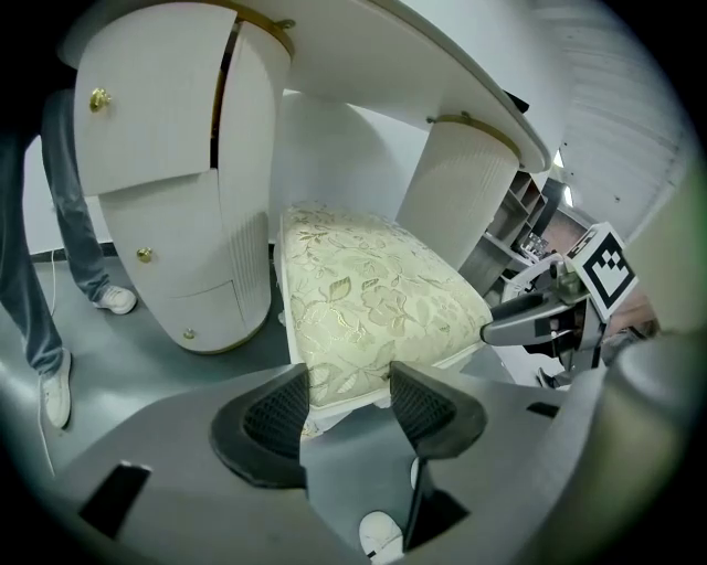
Compare the depth of the point at column 239, row 295 and the point at column 328, row 380; which is closer to the camera? Use a full sentence.
Answer:
Between the point at column 239, row 295 and the point at column 328, row 380, the one that comes first in depth is the point at column 328, row 380.
what is distance of the point at column 357, row 142 to the camera
Round it. Use a full sentence.
Answer:
Looking through the camera, the point at column 357, row 142 is about 0.55 metres away.
What is the distance between the point at column 357, row 142 and the point at column 328, row 380, measured point to point? Round it. Use a full sentence.
Answer:
The Euclidean distance from the point at column 357, row 142 to the point at column 328, row 380 measures 0.78 metres.
For this image, determine the depth of the point at column 314, row 333. Round it. Use a full sentence.
Answer:
Looking through the camera, the point at column 314, row 333 is about 0.10 metres away.
What depth does the camera see the point at column 264, row 315 at? Round it. Use a full sentence.
Answer:
Looking through the camera, the point at column 264, row 315 is about 0.51 metres away.
